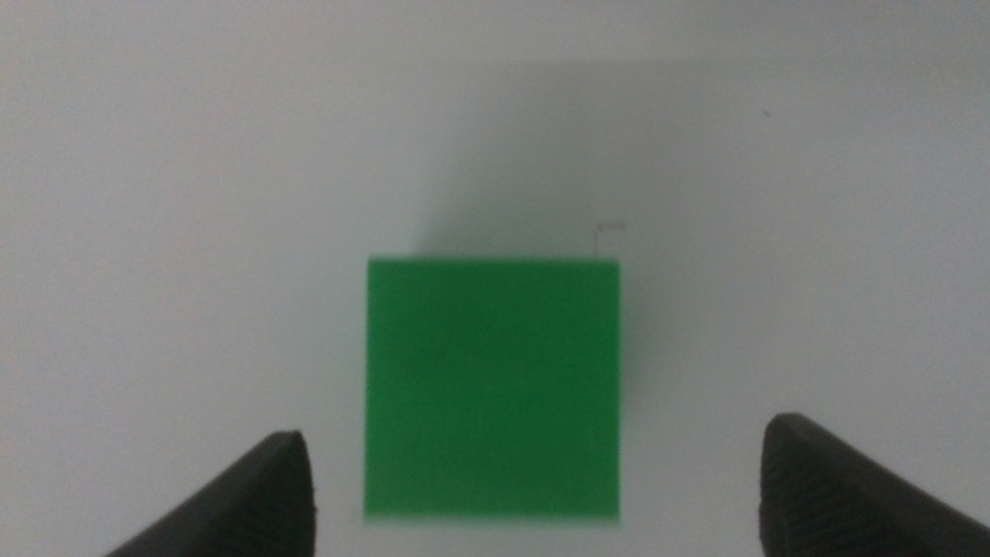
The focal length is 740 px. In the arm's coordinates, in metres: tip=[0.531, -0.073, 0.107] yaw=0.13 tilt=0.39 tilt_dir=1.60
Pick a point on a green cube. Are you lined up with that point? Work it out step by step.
Green cube: pixel (492, 430)
Spot straight below the gripper: (535, 457)
Offset right in the picture ≈ -0.007 m
Offset up in the picture ≈ 0.005 m
Picture right, in the arm's axes = (cos(yaw), sin(yaw)) = (cos(0.13), sin(0.13)) = (0.992, 0.130)
Picture up, in the arm's axes = (-sin(yaw), cos(yaw)) = (-0.130, 0.992)
Move = offset right * picture right + offset up * picture up = -0.007 * (0.992, 0.130) + 0.005 * (-0.130, 0.992) = (-0.008, 0.004) m
New position = tip + move = (0.531, -0.073) + (-0.008, 0.004) = (0.523, -0.069) m
Distance to move = sqrt((-0.008)^2 + 0.004^2) = 0.009 m
Lined up (within 0.02 m)? 0.009 < 0.02, so yes
